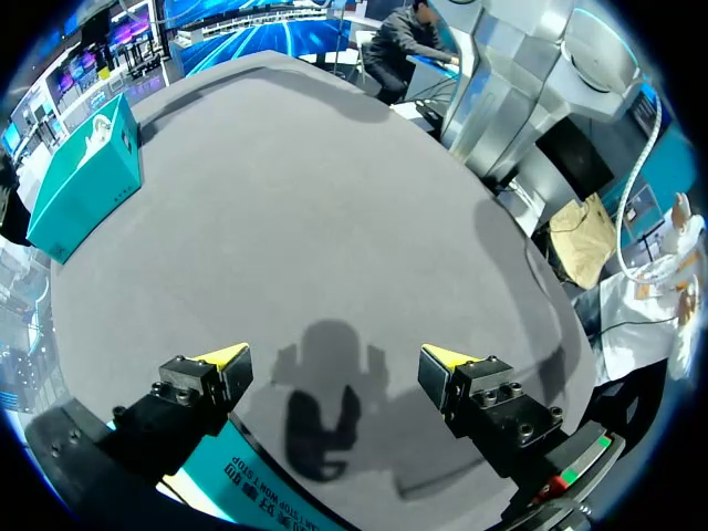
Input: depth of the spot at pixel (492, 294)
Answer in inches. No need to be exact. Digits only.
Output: 13
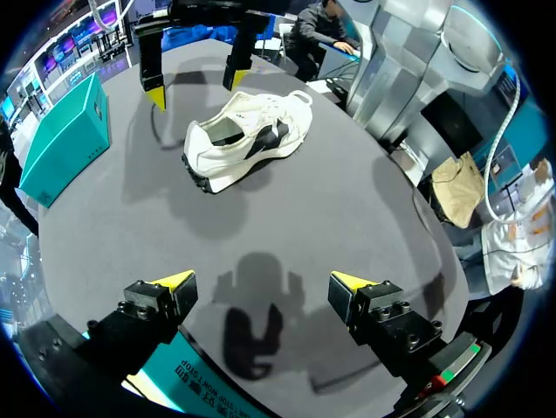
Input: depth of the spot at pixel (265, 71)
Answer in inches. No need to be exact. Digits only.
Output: 20
